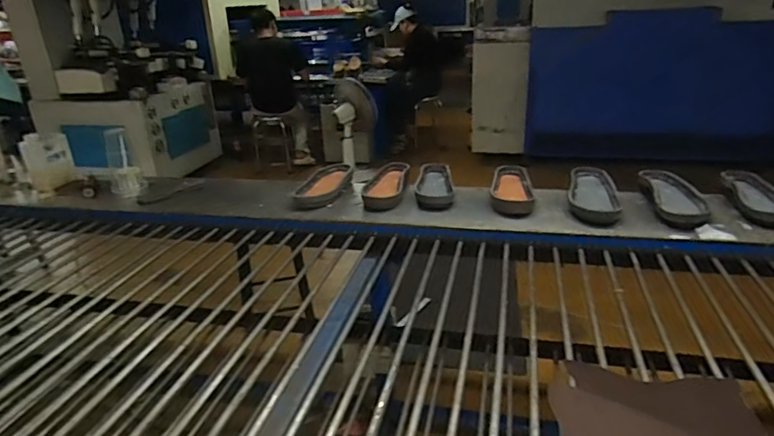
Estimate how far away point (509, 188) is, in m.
1.447
